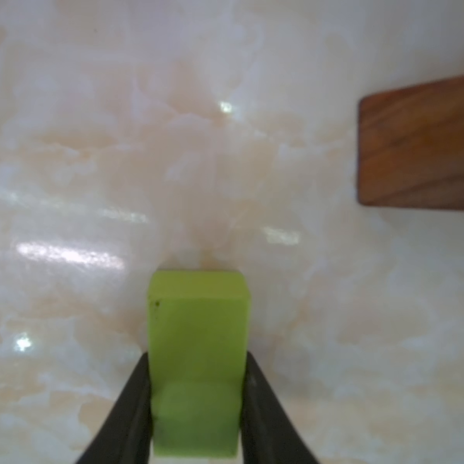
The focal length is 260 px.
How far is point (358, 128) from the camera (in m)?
0.075
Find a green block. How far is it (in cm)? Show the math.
Location: (198, 302)
Edges: (149, 364), (244, 364)
Apparent size = 244 - 149 = 95 px
Real size ~ 2.8 cm
Depth = focal length * real size / apparent size = 260 * 2.8 / 95 = 7.7 cm
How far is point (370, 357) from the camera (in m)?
0.097
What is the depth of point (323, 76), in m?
0.072
